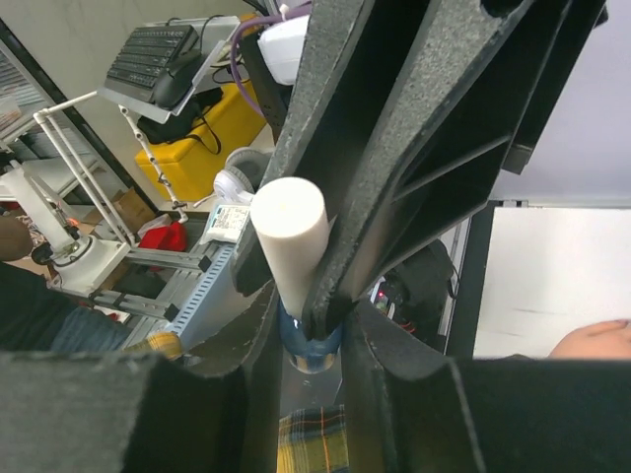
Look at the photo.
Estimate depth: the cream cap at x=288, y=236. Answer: 7.3 centimeters
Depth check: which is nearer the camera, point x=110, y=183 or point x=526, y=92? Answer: point x=526, y=92
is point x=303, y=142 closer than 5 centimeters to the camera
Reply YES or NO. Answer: NO
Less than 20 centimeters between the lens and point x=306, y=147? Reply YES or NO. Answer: YES
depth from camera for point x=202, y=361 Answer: 7.3 centimeters
